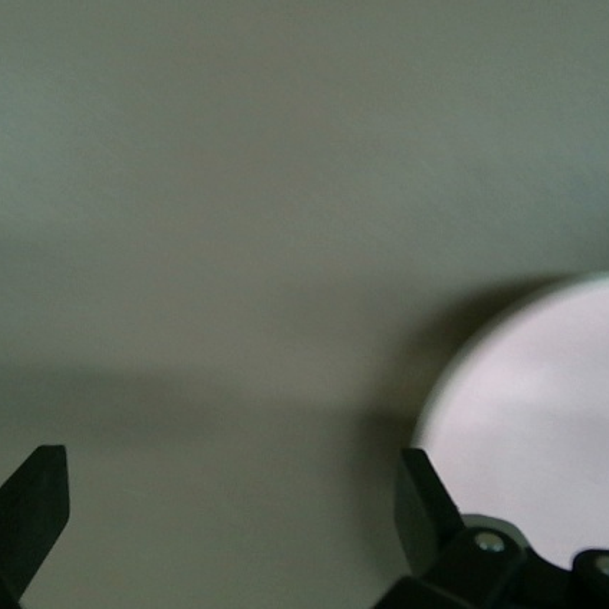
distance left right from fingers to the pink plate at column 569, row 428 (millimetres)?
153 millimetres to the right, roughly.
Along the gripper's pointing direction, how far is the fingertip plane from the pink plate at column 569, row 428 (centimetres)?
The pink plate at column 569, row 428 is 9.4 centimetres ahead.
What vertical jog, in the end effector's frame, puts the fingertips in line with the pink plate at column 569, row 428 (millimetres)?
Shift 20 millimetres down.
